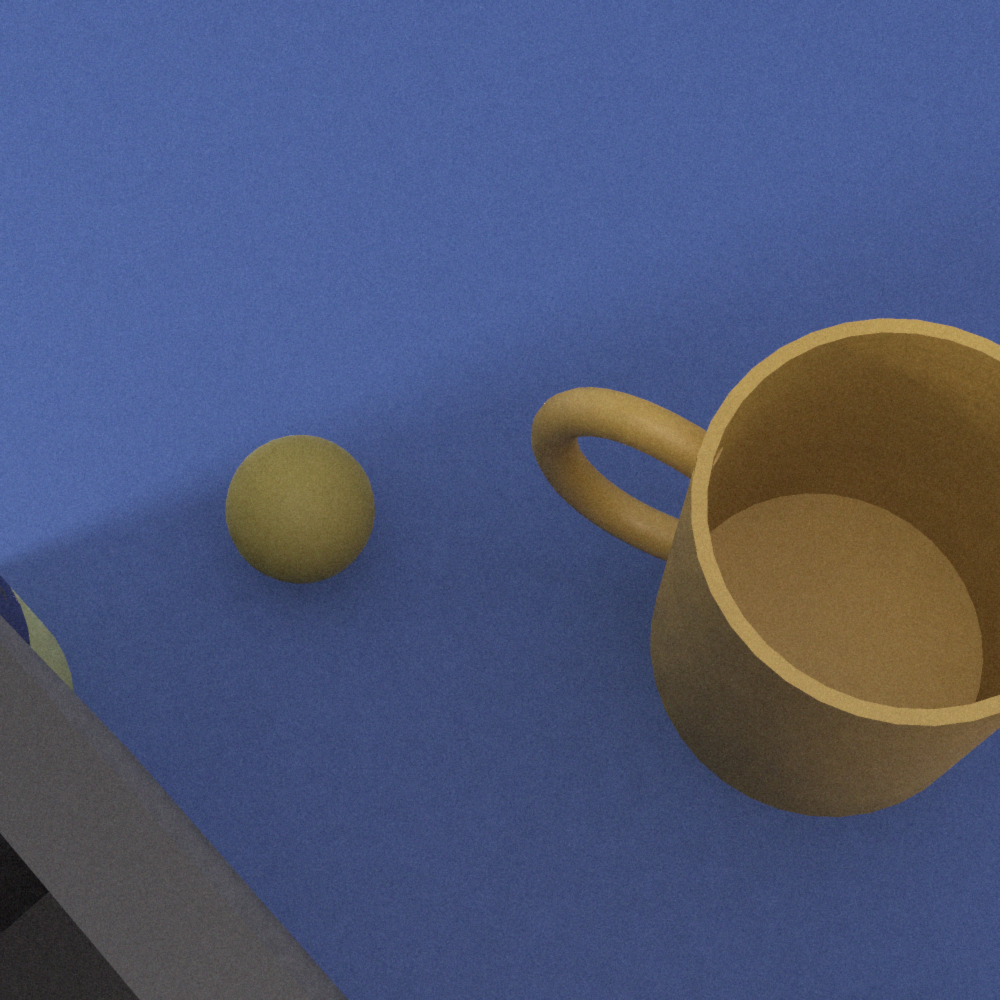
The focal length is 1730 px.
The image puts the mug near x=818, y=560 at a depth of 410 mm.
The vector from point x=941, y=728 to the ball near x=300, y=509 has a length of 149 mm.
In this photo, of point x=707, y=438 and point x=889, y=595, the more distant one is point x=889, y=595.
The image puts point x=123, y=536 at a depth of 416 mm.
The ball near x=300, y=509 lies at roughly 383 mm from the camera.
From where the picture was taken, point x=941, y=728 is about 309 mm away.
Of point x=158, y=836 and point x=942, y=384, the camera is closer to point x=158, y=836.
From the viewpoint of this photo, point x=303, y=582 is 397 mm away.
